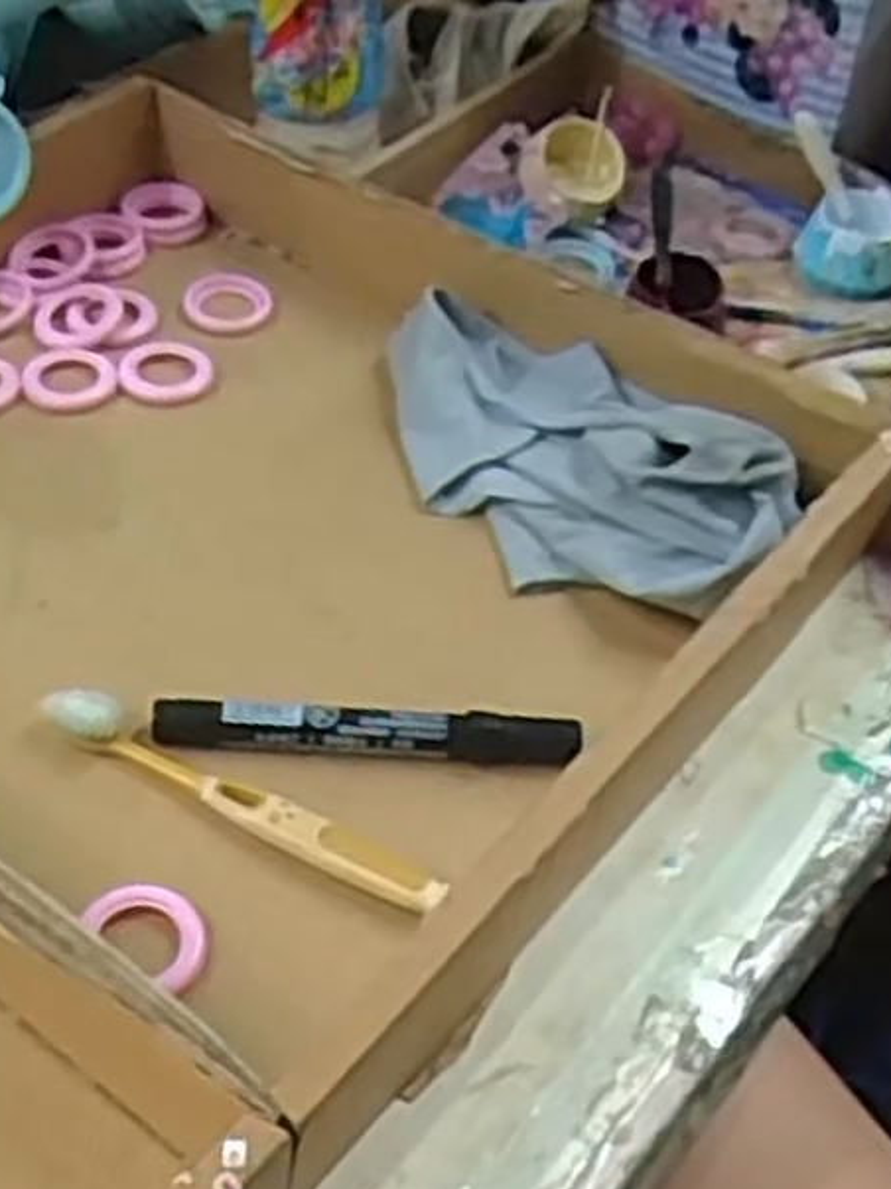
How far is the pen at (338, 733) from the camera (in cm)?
46.1
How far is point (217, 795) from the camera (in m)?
0.436
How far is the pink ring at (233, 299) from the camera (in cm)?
62.4
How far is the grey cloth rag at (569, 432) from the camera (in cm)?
54.2
